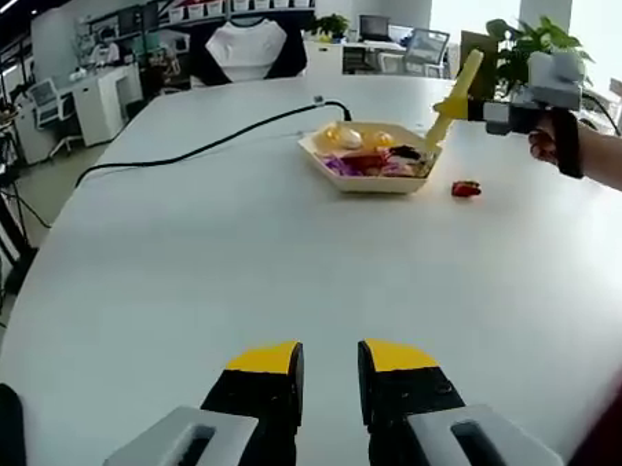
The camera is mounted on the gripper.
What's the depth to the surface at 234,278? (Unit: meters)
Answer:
Approximately 0.266 meters.
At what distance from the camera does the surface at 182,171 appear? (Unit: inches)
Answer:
Approximately 16.8 inches.
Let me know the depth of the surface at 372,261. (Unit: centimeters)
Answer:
Approximately 27.9 centimeters.
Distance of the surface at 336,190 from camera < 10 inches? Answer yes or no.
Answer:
No.
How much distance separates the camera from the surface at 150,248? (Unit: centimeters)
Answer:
Approximately 29.6 centimeters.
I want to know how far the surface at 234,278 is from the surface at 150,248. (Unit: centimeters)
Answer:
Approximately 11.8 centimeters.
